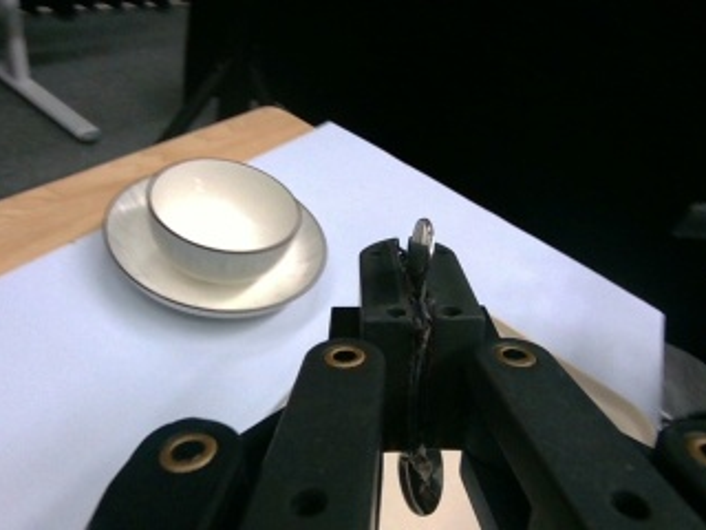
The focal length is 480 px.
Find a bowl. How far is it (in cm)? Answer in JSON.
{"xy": [226, 215], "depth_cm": 40.8}
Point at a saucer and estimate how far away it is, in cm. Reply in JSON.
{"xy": [197, 297], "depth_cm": 36.3}
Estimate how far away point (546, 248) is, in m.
0.602
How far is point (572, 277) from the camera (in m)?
0.573
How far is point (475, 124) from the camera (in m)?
1.128
